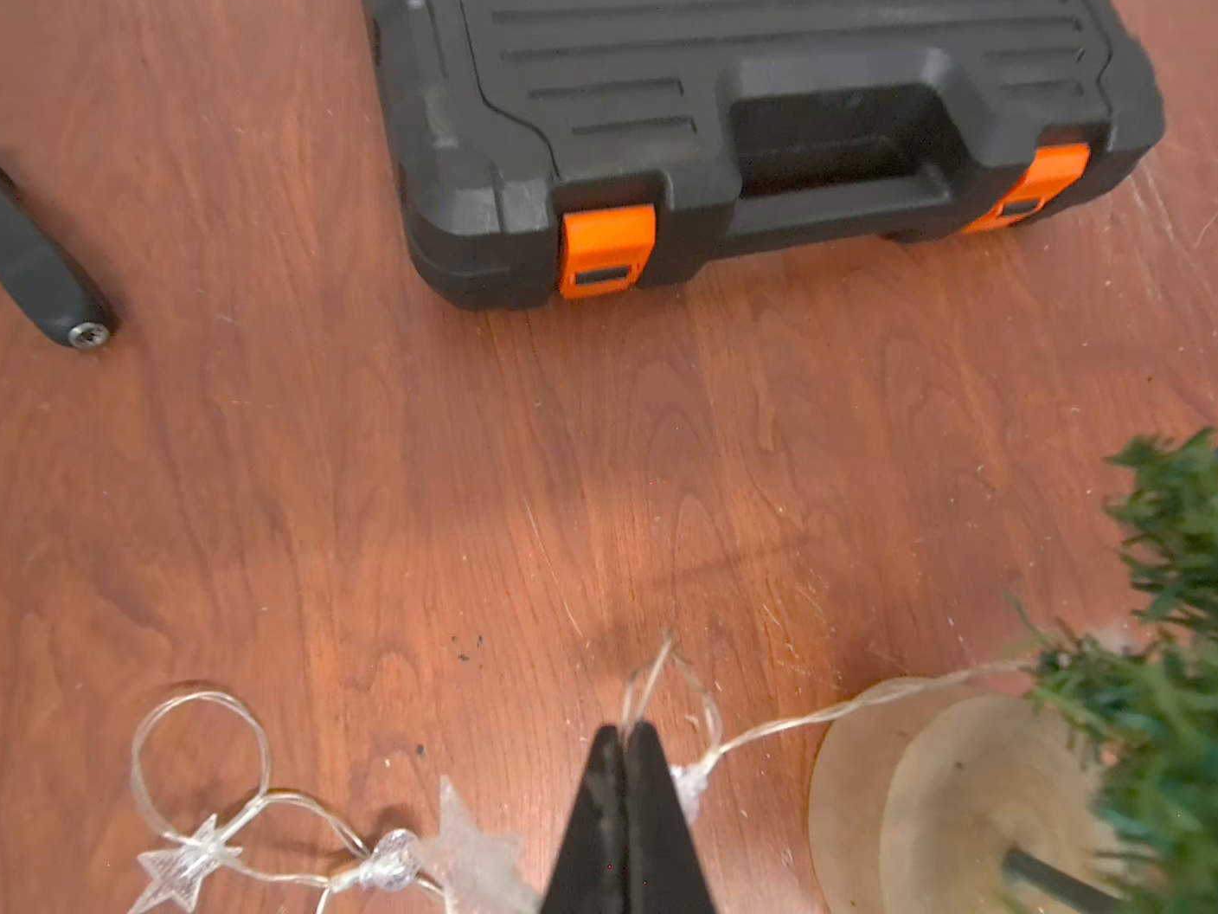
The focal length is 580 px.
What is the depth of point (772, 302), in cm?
30.4
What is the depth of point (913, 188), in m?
0.269
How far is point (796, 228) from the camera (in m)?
0.256
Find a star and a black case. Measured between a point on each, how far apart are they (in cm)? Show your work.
Star: pixel (466, 858), depth ≈ 21.7 cm
Black case: pixel (790, 57), depth ≈ 24.7 cm
Gap in the image plane ≈ 32.3 cm
Depth gap = 24.7 - 21.7 = 3.0 cm
Distance = sqrt(gap in the image plane^2 + depth gap^2) = sqrt(32.3^2 + 3.0^2) = 32.4 cm
